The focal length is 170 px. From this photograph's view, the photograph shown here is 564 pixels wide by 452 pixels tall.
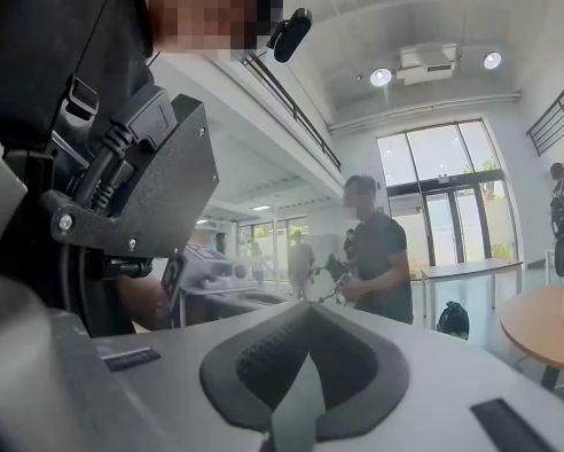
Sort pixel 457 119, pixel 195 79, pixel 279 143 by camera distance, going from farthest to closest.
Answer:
pixel 457 119 → pixel 279 143 → pixel 195 79

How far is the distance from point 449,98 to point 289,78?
5.28 m

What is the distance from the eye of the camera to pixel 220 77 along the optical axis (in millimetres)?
1351

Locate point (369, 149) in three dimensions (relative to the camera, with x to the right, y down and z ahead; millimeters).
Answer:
(2979, -2648, 5106)

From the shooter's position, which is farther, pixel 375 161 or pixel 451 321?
pixel 375 161

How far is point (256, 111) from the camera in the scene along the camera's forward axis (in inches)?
70.60

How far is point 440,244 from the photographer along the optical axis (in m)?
3.94

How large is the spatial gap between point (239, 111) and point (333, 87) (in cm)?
522.3

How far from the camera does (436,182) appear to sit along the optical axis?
403.4 cm

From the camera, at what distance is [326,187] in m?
3.80

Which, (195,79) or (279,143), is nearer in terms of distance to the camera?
(195,79)

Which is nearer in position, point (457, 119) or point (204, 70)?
point (204, 70)

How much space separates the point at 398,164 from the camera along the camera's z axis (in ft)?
15.60

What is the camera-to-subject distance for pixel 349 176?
17.870ft

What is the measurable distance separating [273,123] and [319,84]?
4200 millimetres

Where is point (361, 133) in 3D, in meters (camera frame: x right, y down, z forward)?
(2.807, -3.359, 5.276)

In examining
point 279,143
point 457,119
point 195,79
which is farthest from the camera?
point 457,119

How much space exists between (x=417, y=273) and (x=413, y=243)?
96.5 cm

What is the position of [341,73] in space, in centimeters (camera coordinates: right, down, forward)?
(172.7, -491.7, 415.1)

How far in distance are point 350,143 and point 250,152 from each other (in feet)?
13.80

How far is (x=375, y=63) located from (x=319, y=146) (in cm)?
345.0

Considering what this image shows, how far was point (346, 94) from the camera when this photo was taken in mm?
4934

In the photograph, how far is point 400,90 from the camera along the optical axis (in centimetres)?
406.3
